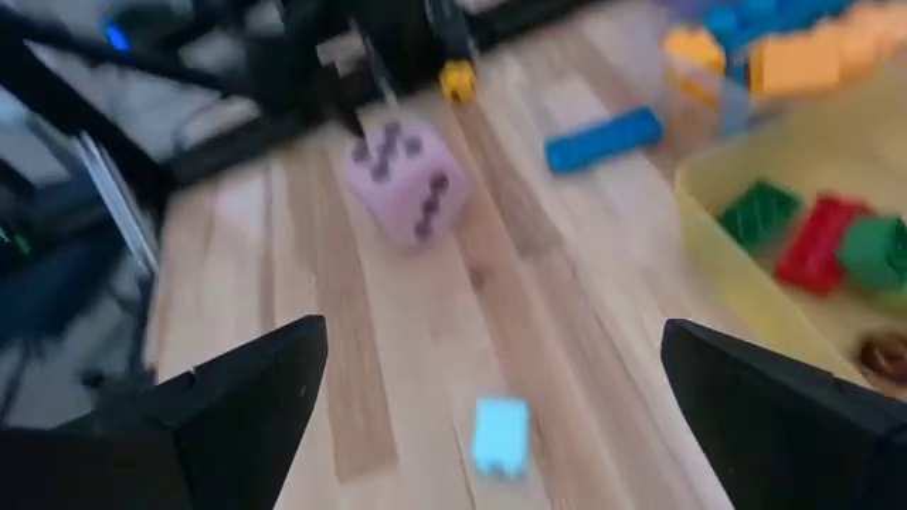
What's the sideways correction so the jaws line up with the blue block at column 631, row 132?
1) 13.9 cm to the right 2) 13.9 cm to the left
1) 13.9 cm to the right
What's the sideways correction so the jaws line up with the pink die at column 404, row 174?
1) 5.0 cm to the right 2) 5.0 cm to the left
2) 5.0 cm to the left
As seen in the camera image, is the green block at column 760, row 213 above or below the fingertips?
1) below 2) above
2) above
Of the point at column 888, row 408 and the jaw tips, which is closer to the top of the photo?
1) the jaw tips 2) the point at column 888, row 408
1) the jaw tips
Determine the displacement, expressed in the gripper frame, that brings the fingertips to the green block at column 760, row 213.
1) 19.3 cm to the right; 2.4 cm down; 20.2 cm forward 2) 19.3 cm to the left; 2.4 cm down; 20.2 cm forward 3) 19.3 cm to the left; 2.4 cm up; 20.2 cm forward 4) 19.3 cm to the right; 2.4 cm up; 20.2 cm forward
1) 19.3 cm to the right; 2.4 cm down; 20.2 cm forward
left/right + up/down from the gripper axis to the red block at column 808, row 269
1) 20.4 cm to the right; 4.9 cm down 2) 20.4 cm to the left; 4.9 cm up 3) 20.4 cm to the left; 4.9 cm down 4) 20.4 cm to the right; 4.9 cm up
1) 20.4 cm to the right; 4.9 cm down
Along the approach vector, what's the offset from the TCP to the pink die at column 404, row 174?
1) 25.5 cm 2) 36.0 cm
1) 25.5 cm
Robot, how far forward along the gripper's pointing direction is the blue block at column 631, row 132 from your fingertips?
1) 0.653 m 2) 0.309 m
2) 0.309 m
